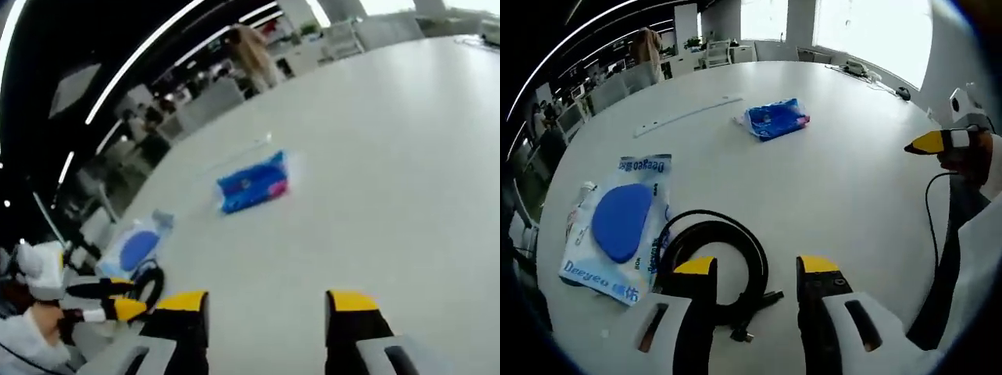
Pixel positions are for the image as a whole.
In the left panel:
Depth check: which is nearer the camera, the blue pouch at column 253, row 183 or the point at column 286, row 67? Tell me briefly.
The blue pouch at column 253, row 183, I think.
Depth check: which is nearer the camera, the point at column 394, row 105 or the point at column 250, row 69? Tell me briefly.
The point at column 394, row 105, I think.
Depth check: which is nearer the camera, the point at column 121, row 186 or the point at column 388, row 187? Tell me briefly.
The point at column 388, row 187, I think.
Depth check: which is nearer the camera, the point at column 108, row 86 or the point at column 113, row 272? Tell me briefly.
The point at column 113, row 272, I think.
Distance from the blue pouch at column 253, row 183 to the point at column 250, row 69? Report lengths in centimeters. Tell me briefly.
Just about 257 cm.
